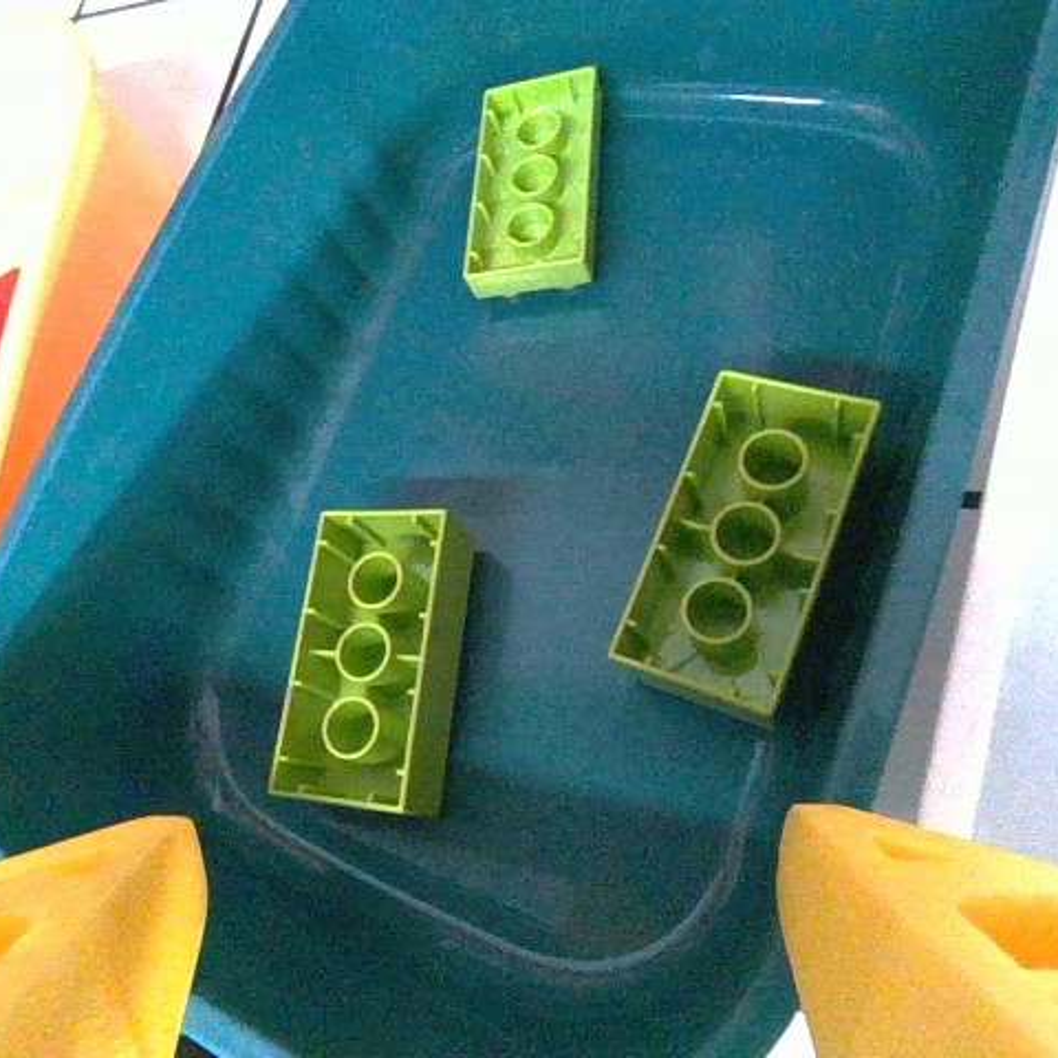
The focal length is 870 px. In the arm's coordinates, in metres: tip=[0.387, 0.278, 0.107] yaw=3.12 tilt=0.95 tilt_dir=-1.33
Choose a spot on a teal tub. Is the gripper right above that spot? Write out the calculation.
Teal tub: at (95, 554)
Where the gripper would land: (643, 896)
Gap right in the image ≈ -0.103 m
Gap up in the image ≈ 0.071 m
Image right, in the arm's axes = (cos(yaw), sin(yaw)) = (cos(3.12), sin(3.12)) = (-1.000, 0.022)
Image up, in the arm's axes = (-sin(yaw), cos(yaw)) = (-0.022, -1.000)
Move = gap right × image right + gap up × image up = -0.103 × (-1.000, 0.022) + 0.071 × (-0.022, -1.000) = (0.101, -0.073) m
Target = tip + move = (0.387, 0.278) + (0.101, -0.073) = (0.488, 0.205) m
Length of the move = √(0.101² + (-0.073)²) = 0.125 m
Lined up (within 0.02 m)? 0.125 ≥ 0.02, so no
